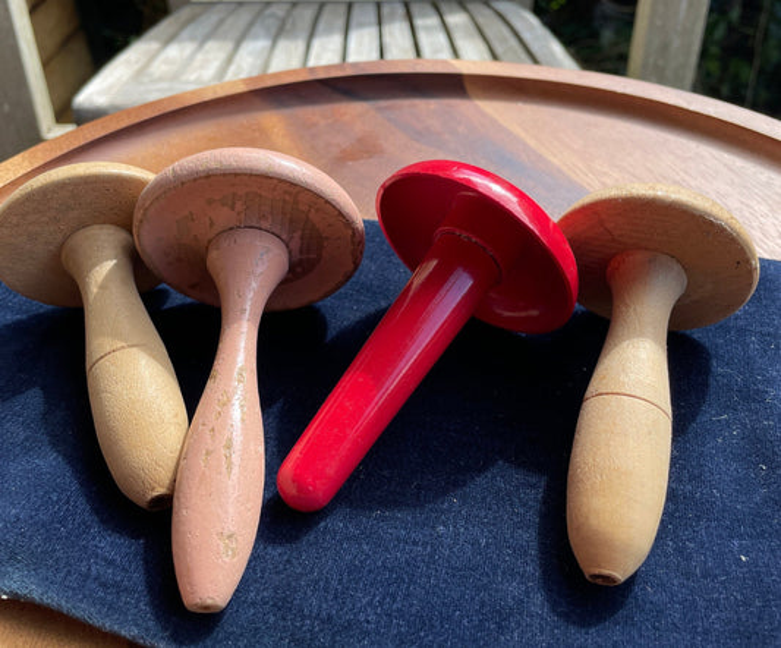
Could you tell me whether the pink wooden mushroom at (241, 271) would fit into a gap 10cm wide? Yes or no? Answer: yes
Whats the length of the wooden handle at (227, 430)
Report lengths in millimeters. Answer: 105mm
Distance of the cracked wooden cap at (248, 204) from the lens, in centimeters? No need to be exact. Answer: 36cm
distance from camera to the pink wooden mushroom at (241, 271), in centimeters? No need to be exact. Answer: 36cm
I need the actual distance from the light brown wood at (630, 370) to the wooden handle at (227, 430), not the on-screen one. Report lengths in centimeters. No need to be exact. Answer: 12cm
